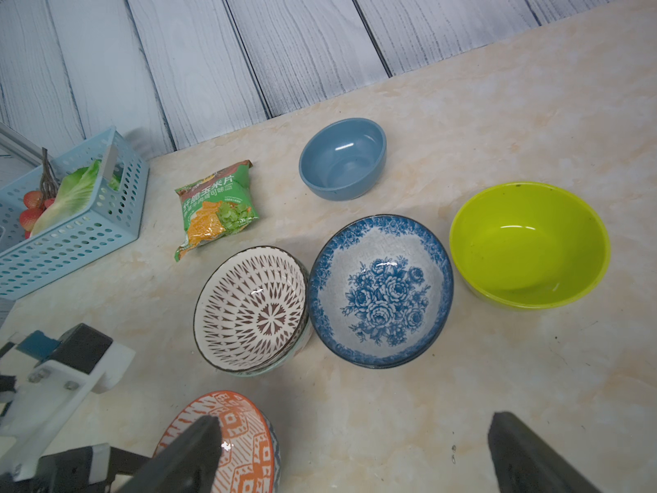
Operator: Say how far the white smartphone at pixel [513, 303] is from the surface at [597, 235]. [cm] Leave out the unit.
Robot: Not in the image
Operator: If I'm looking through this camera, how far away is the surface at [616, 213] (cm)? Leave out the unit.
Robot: 23.7
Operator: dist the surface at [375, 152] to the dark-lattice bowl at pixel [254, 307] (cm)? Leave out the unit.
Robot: 22.9
